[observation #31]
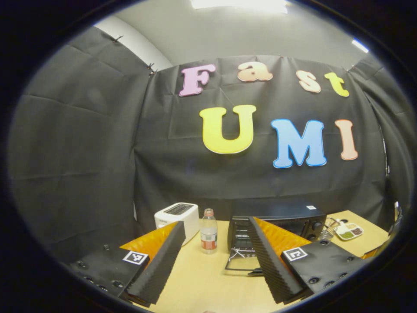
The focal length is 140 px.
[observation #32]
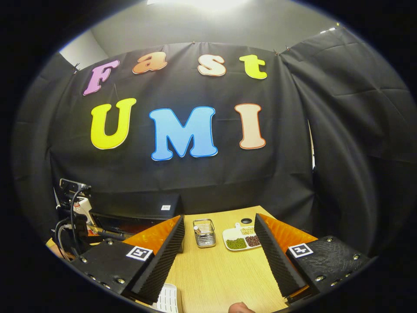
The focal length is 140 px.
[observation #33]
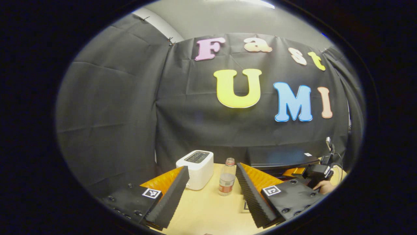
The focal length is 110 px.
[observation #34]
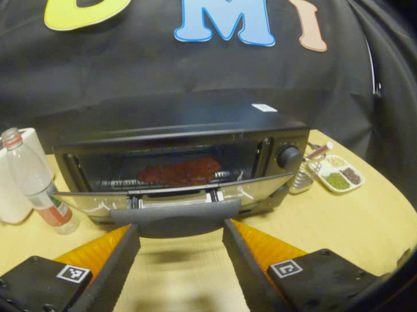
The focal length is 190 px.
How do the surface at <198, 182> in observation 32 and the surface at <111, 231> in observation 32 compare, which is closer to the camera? the surface at <111, 231> in observation 32
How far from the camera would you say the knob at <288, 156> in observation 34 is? The depth is 21.2 cm.
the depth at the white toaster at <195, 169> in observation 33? It's roughly 38.1 cm from the lens.
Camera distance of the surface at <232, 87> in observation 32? Roughly 68.9 cm from the viewpoint.
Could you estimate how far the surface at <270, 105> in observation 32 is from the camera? The depth is 72.0 cm.
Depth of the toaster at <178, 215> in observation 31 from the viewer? 49.0 cm.
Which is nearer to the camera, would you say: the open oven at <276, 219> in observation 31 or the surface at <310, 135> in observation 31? The closer one is the open oven at <276, 219> in observation 31.
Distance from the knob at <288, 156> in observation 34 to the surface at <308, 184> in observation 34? I'd say 18.1 cm.
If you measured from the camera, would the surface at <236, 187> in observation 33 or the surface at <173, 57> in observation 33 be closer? Looks like the surface at <236, 187> in observation 33.
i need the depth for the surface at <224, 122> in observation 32 Roughly 68.3 cm from the viewpoint.
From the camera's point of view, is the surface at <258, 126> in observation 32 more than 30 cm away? yep
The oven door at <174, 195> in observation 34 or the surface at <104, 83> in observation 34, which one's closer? Looks like the oven door at <174, 195> in observation 34.
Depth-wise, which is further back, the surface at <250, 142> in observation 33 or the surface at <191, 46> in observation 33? The surface at <191, 46> in observation 33 sits farther back.
